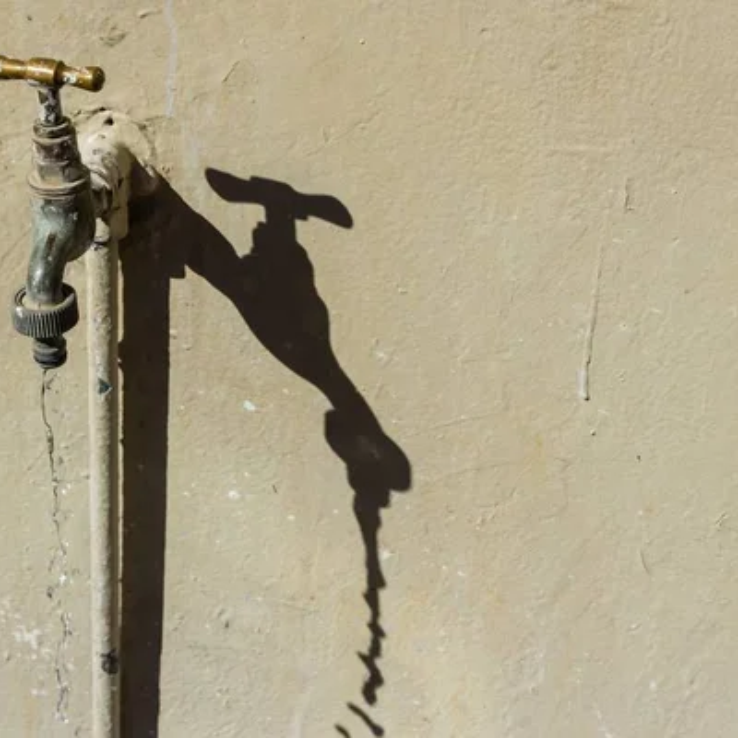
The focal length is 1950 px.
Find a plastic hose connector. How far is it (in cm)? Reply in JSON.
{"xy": [45, 316], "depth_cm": 101.3}
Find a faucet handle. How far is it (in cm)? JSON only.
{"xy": [47, 72], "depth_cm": 98.7}
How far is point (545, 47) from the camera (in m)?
1.05
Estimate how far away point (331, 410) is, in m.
1.16
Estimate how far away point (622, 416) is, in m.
1.14
